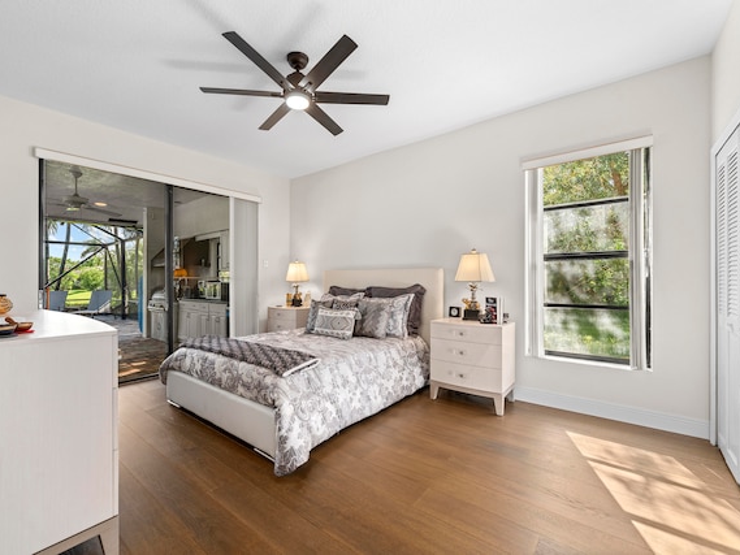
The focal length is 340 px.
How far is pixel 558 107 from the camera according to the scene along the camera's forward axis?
3.15m

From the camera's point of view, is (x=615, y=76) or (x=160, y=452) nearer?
(x=160, y=452)

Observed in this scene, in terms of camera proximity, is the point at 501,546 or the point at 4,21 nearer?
the point at 501,546

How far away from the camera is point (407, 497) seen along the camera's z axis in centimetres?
183

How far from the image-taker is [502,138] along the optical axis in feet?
11.2

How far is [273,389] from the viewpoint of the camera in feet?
6.89

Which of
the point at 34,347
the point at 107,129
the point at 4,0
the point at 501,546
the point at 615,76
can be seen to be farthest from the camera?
the point at 107,129

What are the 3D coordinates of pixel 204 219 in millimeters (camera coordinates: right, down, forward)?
(-2335, -823, 4677)

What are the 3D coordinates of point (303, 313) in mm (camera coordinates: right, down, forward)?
(-902, 488, 4533)

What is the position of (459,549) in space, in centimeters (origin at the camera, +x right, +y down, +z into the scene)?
(38, 117, 149)

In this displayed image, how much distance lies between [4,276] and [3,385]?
2546 mm

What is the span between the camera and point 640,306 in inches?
111

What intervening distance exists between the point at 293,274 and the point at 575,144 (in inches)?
139

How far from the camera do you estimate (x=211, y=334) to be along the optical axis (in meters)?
4.65

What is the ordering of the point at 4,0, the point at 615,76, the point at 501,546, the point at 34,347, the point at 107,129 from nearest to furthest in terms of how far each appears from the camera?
the point at 34,347 → the point at 501,546 → the point at 4,0 → the point at 615,76 → the point at 107,129

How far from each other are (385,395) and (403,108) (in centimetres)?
260

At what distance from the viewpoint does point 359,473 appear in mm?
2033

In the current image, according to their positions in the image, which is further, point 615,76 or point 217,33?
point 615,76

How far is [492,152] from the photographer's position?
347cm

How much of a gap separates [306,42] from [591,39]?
1905 millimetres

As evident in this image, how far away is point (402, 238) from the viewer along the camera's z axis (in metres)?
4.12

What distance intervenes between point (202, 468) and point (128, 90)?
2998 millimetres

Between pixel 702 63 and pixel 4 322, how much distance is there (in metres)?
4.46
